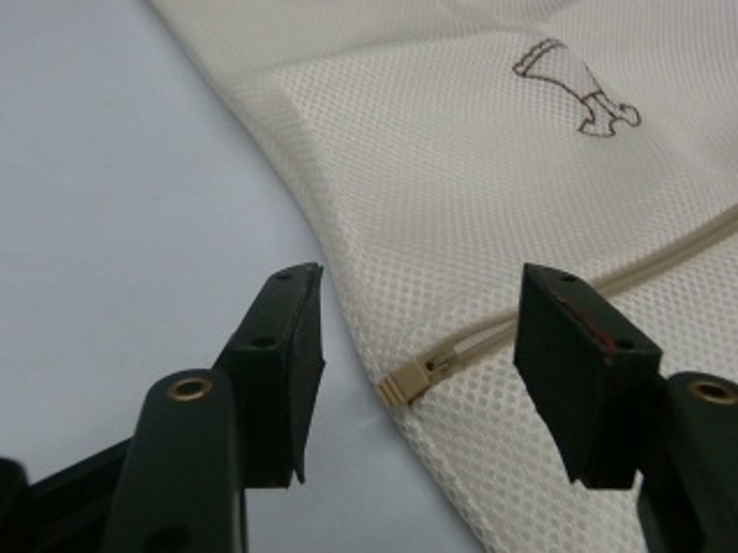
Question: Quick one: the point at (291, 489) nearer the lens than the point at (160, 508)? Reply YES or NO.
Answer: NO

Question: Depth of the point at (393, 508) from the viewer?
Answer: 15.2 cm

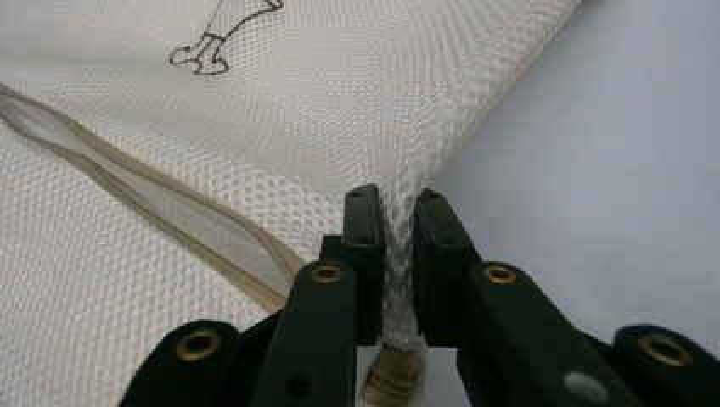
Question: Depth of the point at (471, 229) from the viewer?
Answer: 14.4 cm

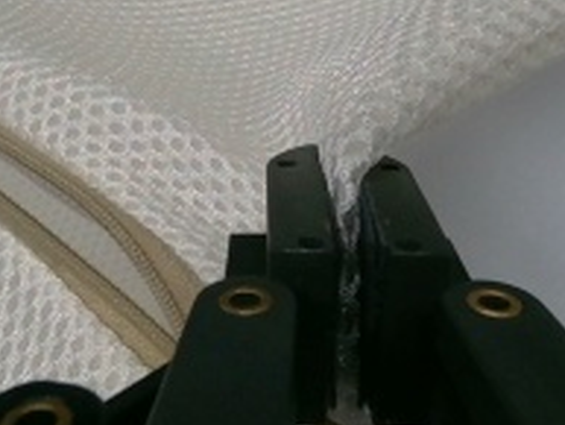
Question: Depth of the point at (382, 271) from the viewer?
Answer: 7.7 cm

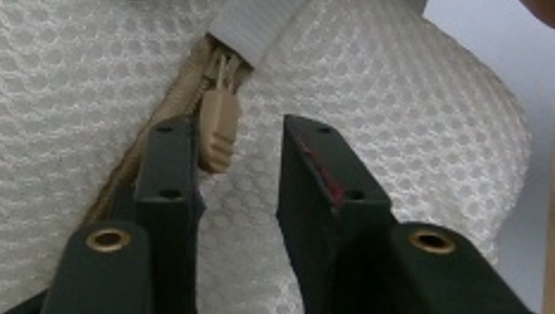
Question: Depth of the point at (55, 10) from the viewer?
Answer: 11.3 cm

